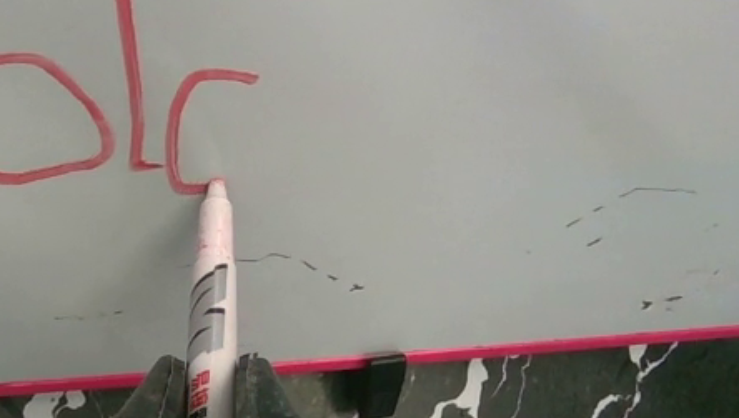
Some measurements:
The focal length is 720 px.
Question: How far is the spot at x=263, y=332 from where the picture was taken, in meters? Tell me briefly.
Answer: The z-distance from the camera to the spot at x=263, y=332 is 0.222m.

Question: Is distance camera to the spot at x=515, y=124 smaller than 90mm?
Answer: No

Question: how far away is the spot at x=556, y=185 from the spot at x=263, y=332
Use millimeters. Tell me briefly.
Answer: The spot at x=263, y=332 and the spot at x=556, y=185 are 96mm apart.

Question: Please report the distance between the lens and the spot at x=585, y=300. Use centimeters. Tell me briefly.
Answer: The distance between the lens and the spot at x=585, y=300 is 25.3cm.

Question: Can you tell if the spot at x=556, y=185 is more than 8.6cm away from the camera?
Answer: Yes

